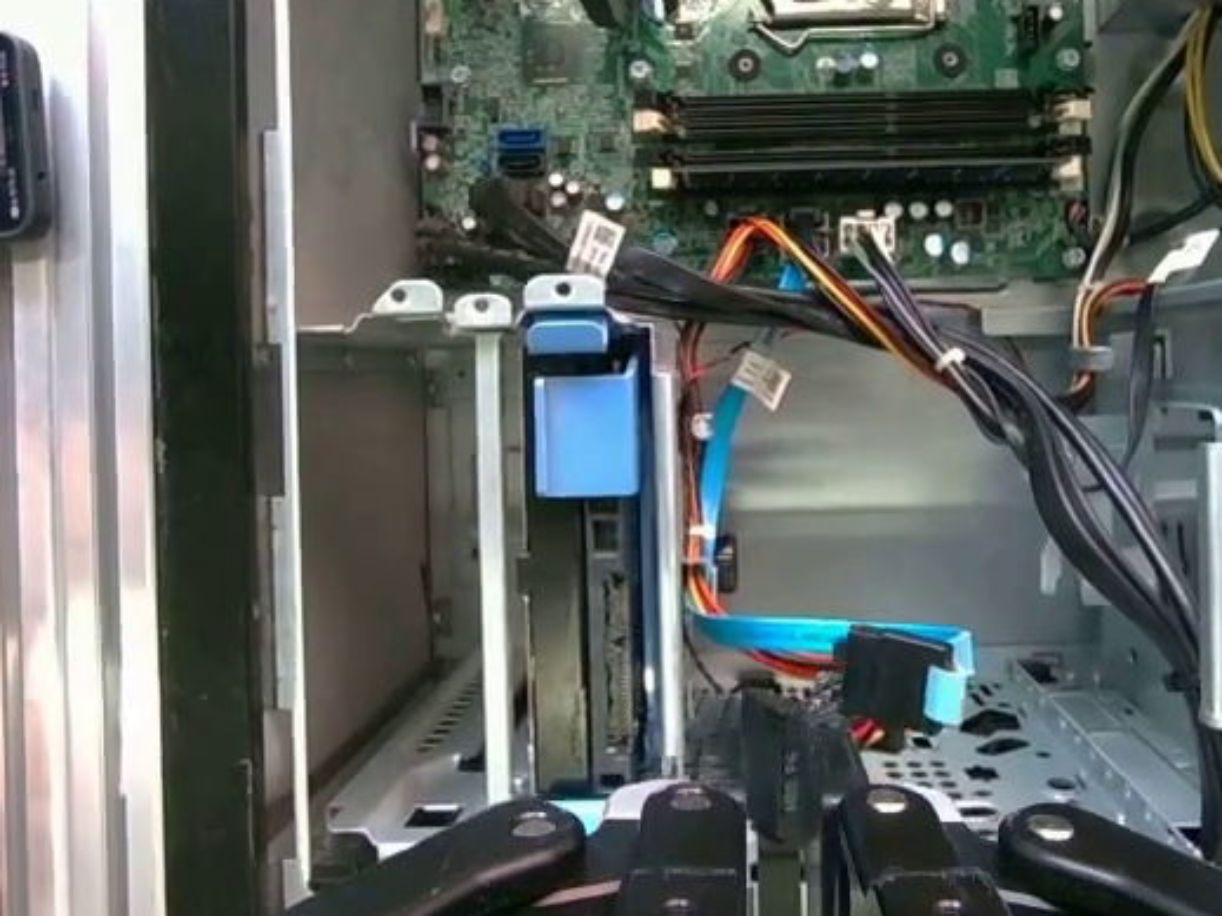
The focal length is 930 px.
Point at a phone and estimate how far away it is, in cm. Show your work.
Pixel: (5, 170)
Opposite edges: (7, 36), (7, 241)
Span in the image = 241 − 36 = 205 px
Physical span ≈ 7.8 cm
Depth = focal length × physical span ÷ span in the image = 930 × 7.8 ÷ 205 = 35.4 cm
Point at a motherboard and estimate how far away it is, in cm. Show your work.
Pixel: (707, 8)
Opposite edges: (422, 40), (1084, 40)
Span in the image = 1084 − 422 = 662 px
Physical span ≈ 24.4 cm
Depth = focal length × physical span ÷ span in the image = 930 × 24.4 ÷ 662 = 34.3 cm
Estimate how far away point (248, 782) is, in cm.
18.6
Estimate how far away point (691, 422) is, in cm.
28.1
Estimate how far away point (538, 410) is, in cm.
20.2
